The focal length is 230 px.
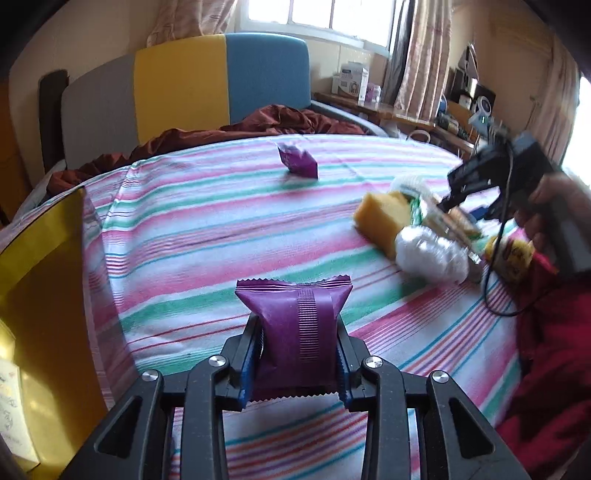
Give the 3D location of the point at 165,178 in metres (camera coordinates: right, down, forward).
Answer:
(-0.183, -0.113, 0.272)

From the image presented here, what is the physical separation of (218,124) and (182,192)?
69.9 cm

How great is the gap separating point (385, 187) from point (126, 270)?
1.131ft

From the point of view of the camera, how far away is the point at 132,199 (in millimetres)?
246

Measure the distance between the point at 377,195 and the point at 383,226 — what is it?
1.43 inches

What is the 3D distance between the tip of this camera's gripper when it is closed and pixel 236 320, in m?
0.04

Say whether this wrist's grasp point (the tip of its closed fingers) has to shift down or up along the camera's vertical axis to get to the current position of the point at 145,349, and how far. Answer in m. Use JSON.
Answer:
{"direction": "down", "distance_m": 0.026}

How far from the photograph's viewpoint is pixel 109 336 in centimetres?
12.0

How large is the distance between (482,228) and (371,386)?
0.35 m

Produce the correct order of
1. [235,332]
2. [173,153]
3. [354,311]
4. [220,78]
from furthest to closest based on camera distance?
[220,78]
[173,153]
[354,311]
[235,332]

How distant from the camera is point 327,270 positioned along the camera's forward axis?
0.603ft

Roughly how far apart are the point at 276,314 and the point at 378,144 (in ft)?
1.68

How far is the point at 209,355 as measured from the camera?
12.4 cm

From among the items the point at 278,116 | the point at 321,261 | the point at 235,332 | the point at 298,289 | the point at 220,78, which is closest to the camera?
the point at 298,289

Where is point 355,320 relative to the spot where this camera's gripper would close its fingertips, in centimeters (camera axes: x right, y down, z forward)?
(4.4, 0.9, 2.2)

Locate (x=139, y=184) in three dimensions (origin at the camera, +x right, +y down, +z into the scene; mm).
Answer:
(-236, -114, 275)

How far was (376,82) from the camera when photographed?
117.2 centimetres

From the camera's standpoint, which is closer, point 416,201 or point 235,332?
point 235,332

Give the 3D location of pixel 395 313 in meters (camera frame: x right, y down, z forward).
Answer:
(0.078, 0.042, 0.158)

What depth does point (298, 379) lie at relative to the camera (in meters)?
0.09

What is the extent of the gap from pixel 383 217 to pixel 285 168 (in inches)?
6.92

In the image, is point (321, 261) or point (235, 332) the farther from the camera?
point (321, 261)

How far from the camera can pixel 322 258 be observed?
0.19 meters

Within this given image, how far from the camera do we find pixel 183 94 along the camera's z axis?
62.0 centimetres

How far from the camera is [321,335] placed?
0.09 meters

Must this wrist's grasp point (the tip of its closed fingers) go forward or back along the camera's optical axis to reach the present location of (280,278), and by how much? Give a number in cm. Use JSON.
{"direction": "forward", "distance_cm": 4.3}

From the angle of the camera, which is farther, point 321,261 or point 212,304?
point 321,261
